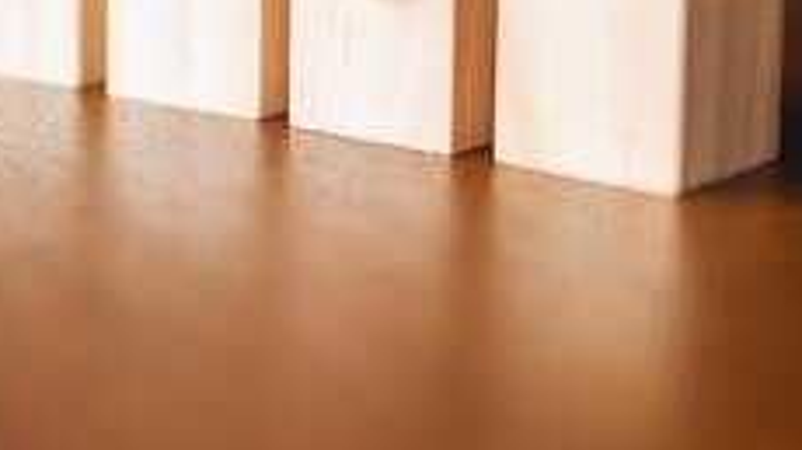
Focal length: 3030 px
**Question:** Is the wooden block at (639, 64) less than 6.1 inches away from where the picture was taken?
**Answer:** No

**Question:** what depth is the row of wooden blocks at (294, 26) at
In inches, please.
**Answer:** 16.5 inches

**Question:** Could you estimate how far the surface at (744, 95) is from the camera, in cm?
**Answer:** 39.3 centimetres

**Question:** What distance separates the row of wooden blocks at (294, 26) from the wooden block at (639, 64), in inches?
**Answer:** 2.1 inches

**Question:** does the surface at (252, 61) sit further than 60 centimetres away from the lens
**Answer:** No

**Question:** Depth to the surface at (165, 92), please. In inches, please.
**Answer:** 17.0 inches

